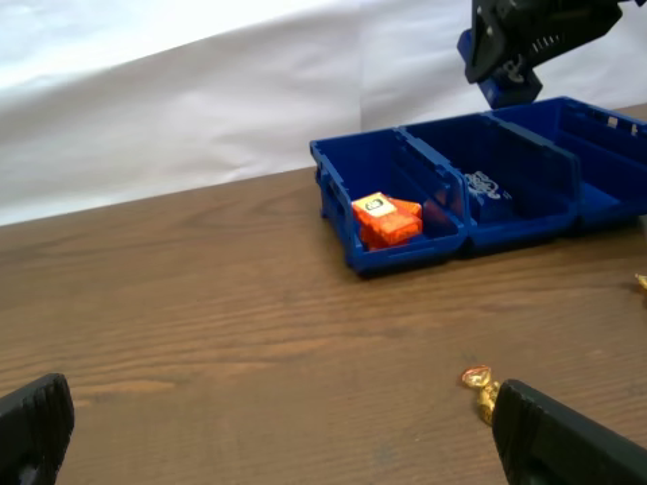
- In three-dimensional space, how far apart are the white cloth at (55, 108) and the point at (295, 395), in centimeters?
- Roughly 46.9 cm
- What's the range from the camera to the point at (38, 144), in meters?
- Roughly 0.529 m
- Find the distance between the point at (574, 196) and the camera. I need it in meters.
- Roughly 0.399 m
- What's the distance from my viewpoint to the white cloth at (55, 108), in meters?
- Roughly 0.512 m
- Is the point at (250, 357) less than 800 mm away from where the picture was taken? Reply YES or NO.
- YES
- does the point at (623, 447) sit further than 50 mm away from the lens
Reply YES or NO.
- YES
